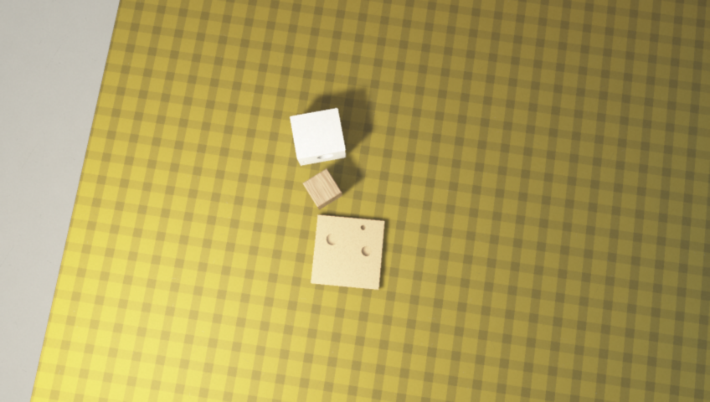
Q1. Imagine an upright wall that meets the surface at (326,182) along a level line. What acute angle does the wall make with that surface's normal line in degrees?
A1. ~0 degrees.

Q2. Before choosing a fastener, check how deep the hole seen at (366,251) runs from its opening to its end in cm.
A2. ~0.5 cm.

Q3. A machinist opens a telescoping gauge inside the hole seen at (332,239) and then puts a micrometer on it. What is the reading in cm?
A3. ~1.7 cm.

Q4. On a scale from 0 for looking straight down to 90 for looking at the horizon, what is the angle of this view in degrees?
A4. ~7 degrees.

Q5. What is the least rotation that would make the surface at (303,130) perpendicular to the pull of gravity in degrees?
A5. ~0 degrees.

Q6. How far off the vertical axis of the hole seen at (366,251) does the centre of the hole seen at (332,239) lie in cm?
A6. ~5.1 cm.

